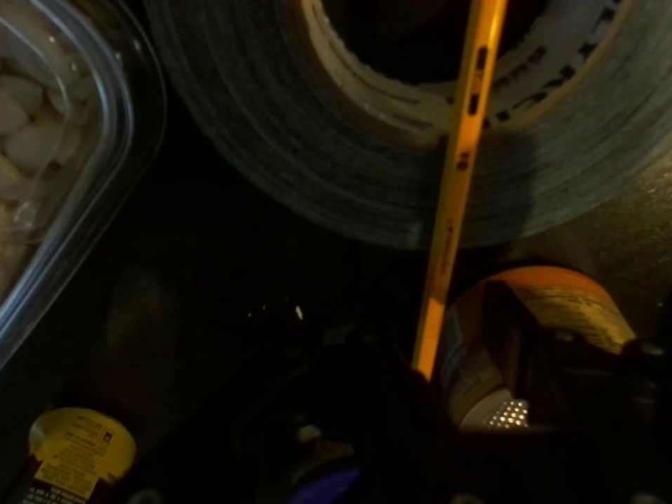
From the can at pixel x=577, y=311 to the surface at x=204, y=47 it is 15.3 centimeters.
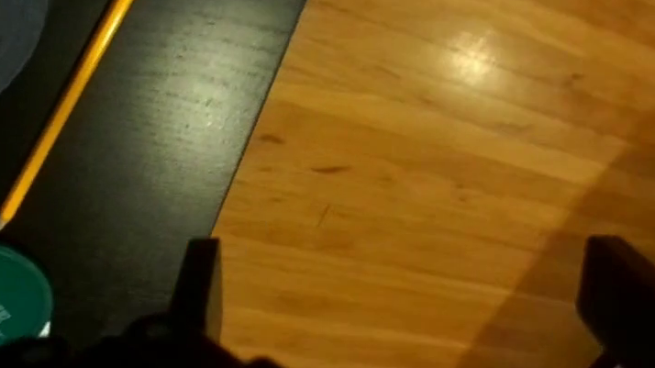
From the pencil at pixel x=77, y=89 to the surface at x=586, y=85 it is 119.0 centimeters.
